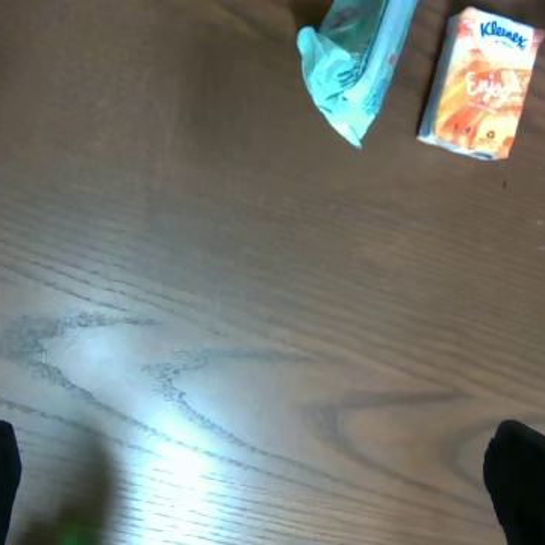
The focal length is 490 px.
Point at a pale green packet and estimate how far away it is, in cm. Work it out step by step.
Location: (353, 47)
Opposite edges: (297, 42), (391, 75)
Size in pixels = √((391 − 297)² + (75 − 42)²) = 100 px
True size ≈ 5.6 cm
Distance from the camera = focal length × true size / size in pixels = 490 × 5.6 / 100 = 27.4 cm
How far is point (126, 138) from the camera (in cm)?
28.8
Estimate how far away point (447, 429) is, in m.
0.349
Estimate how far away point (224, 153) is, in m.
0.297
